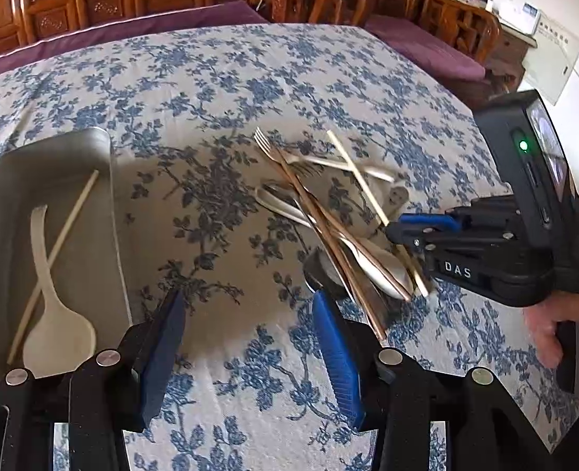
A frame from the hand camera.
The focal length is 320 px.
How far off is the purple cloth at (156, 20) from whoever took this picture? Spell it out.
Thirty-two inches
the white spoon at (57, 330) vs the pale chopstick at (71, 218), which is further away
The pale chopstick
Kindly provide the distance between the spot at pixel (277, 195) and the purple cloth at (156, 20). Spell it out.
Thirty-seven inches
